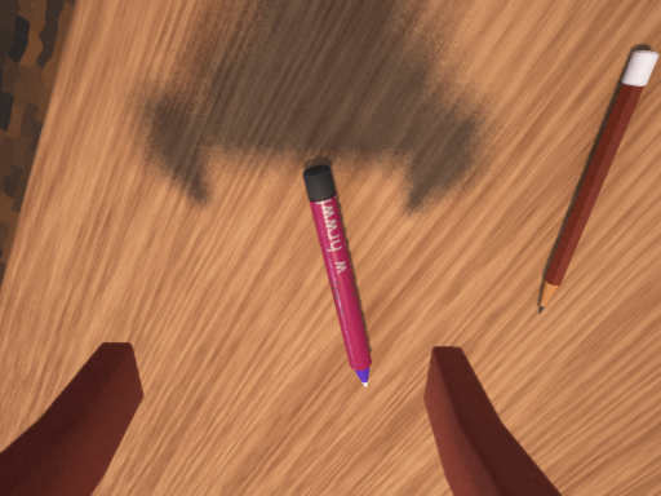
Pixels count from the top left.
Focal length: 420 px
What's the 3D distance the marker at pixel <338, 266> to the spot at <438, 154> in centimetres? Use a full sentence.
The distance of the marker at pixel <338, 266> from the spot at <438, 154> is about 7 cm.
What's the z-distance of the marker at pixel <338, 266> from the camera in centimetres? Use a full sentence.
The marker at pixel <338, 266> appears at a camera distance of 21 cm.
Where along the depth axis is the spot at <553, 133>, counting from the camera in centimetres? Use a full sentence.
The camera's distance to the spot at <553, 133> comes out to 19 cm.
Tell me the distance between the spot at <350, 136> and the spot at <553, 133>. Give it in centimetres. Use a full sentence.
The distance from the spot at <350, 136> to the spot at <553, 133> is 9 cm.
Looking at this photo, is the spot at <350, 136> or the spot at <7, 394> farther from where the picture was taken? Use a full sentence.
Of the spot at <350, 136> and the spot at <7, 394>, the one with the larger depth is the spot at <7, 394>.
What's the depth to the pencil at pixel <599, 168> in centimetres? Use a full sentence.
From where the picture was taken, the pencil at pixel <599, 168> is about 19 cm away.
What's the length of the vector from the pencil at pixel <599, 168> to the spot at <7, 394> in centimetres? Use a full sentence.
The direct distance between the pencil at pixel <599, 168> and the spot at <7, 394> works out to 37 cm.
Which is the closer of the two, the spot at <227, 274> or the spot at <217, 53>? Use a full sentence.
Of the spot at <217, 53> and the spot at <227, 274>, the one nearer the lens is the spot at <217, 53>.
